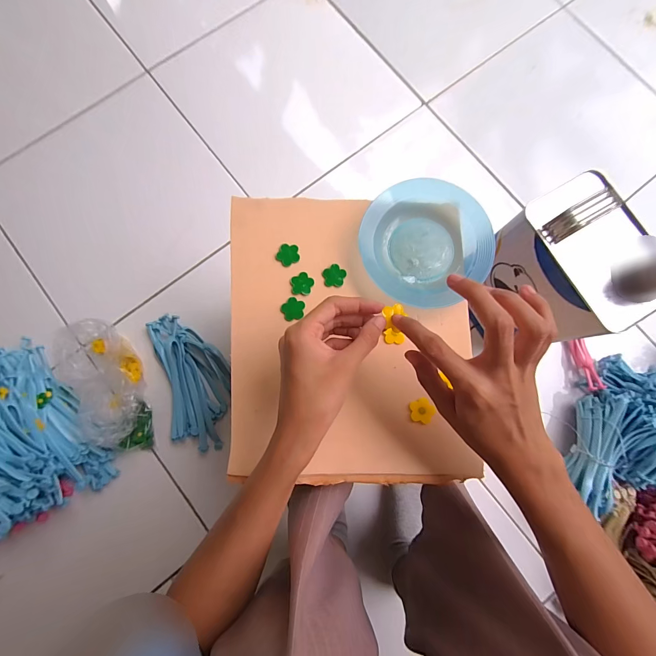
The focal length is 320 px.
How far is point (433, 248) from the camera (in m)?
0.310
